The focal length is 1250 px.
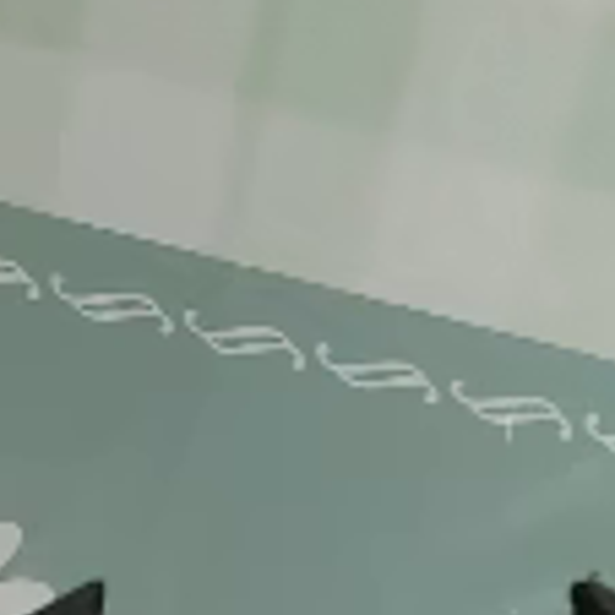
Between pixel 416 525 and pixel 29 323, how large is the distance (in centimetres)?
11.7

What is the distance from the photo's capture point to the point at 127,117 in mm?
316

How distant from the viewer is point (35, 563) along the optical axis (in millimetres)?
353

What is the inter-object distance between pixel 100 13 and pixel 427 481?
147mm

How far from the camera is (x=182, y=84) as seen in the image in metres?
0.313

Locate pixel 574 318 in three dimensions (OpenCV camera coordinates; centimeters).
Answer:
(6.9, 0.3, 31.9)

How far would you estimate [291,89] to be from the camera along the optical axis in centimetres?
31.1

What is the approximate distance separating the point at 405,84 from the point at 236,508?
12.4 cm

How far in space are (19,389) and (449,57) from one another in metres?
0.144

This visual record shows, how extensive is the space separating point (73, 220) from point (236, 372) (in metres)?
0.058

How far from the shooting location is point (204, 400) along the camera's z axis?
33.5 centimetres

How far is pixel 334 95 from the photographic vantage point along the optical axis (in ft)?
1.018

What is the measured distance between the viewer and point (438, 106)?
30.8 cm

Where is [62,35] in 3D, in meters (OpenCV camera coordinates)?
(-0.060, -0.067, 0.312)

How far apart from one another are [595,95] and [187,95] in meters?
0.100

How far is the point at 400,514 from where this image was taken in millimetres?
338

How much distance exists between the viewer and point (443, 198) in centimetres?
31.4

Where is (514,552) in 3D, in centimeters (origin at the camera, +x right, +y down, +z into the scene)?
(5.7, 6.7, 33.7)
